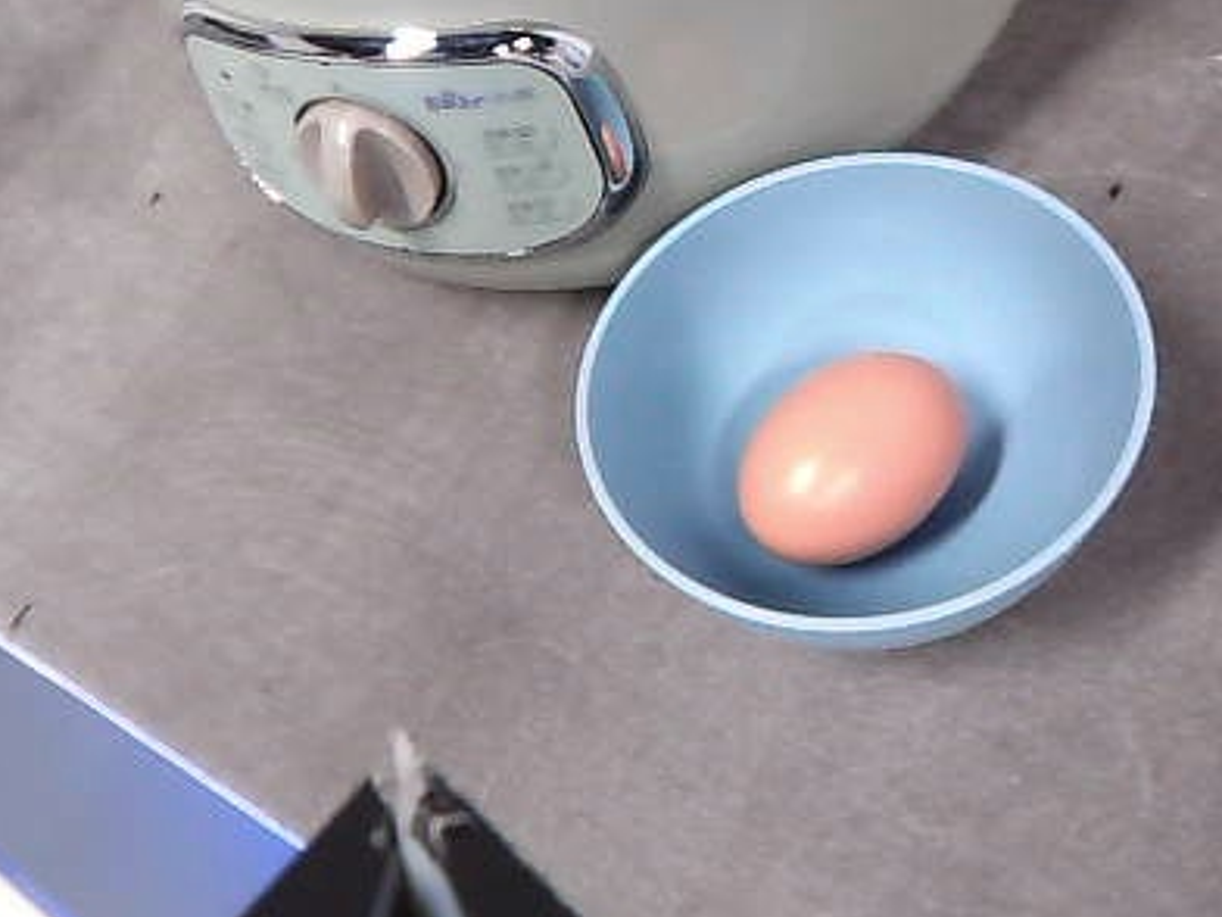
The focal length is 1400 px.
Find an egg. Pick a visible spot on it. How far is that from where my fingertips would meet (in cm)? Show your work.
Where the fingertips would meet: pixel (407, 809), depth ≈ 13.4 cm
Egg: pixel (858, 450), depth ≈ 32.2 cm
Ahead = object depth - fingertip depth = 32.2 - 13.4 = 18.8 cm
Right of the fingertips ≈ 10.3 cm
Down from the fingertips ≈ -4.6 cm
Total distance = sqrt(ahead^2 + right^2 + down^2) = sqrt(18.8^2 + 10.3^2 + (-4.6)^2) = 21.9 cm
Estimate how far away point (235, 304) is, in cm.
46.1
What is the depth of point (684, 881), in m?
0.33
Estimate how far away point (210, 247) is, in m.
0.48
